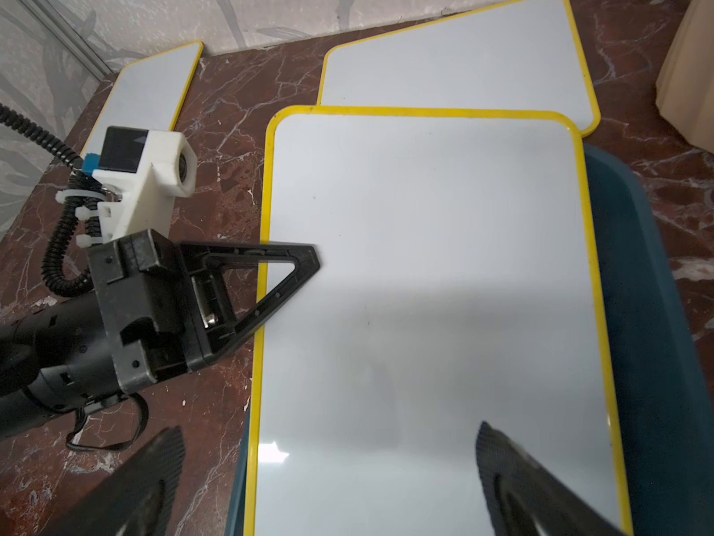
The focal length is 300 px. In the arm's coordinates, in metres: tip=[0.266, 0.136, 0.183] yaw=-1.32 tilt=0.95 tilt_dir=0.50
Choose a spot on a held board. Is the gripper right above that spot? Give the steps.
Held board: at (419, 278)
Where the gripper would land: (379, 434)
Error right in the image ≈ 0.033 m
Error up in the image ≈ 0.083 m
Image right, in the arm's axes = (cos(yaw), sin(yaw)) = (cos(-1.32), sin(-1.32)) = (0.248, -0.969)
Image up, in the arm's axes = (-sin(yaw), cos(yaw)) = (0.969, 0.248)
Move = error right * image right + error up * image up = 0.033 * (0.248, -0.969) + 0.083 * (0.969, 0.248) = (0.089, -0.011) m
Target = tip + move = (0.266, 0.136) + (0.089, -0.011) = (0.355, 0.125) m
Distance to move = sqrt(0.089^2 + (-0.011)^2) = 0.090 m
Lined up (within 0.02 m)? 0.090 >= 0.02, so no
